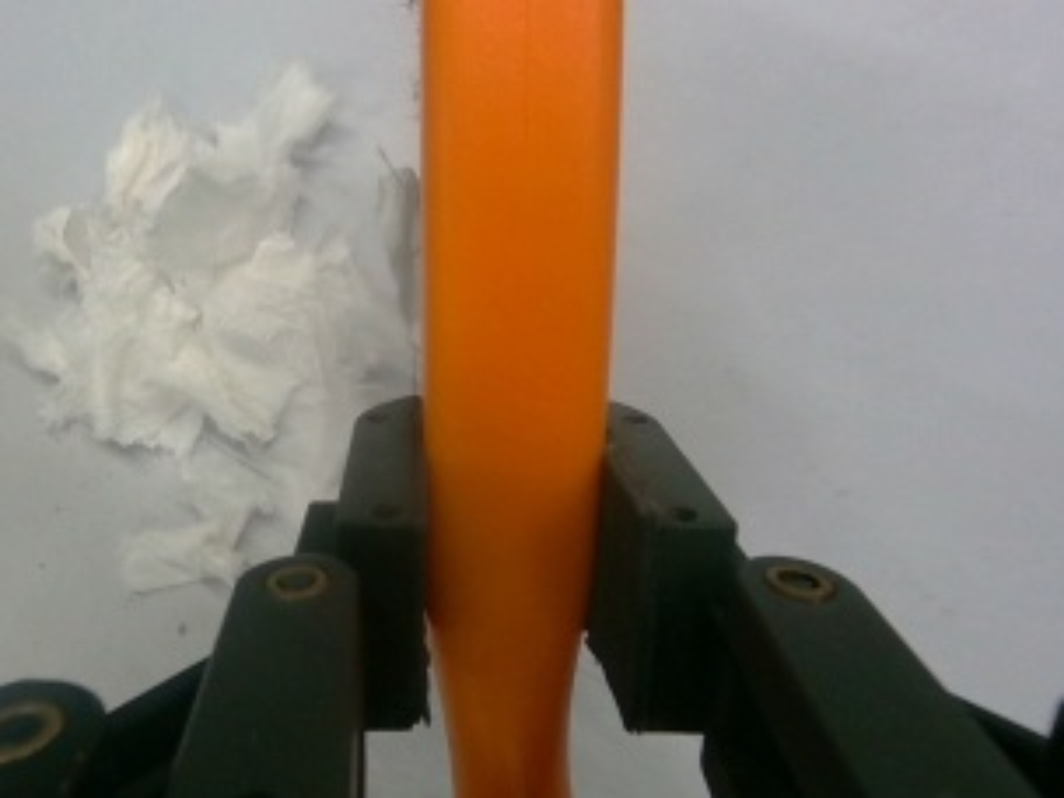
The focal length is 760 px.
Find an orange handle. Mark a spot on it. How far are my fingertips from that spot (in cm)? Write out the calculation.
Where the fingertips would meet: at (492, 463), depth ≈ 11.2 cm
Orange handle: at (519, 54), depth ≈ 7.9 cm
Ahead = object depth − fingertip depth = 7.9 − 11.2 = -3.3 cm
Right of the fingertips ≈ 0.0 cm
Down from the fingertips ≈ -4.5 cm
Straight-line distance = √(ahead² + right² + down²) = √((-3.3)² + 0.0² + (-4.5)²) = 5.6 cm
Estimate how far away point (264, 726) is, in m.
0.054
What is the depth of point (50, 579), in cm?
21.9
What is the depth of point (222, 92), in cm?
25.2
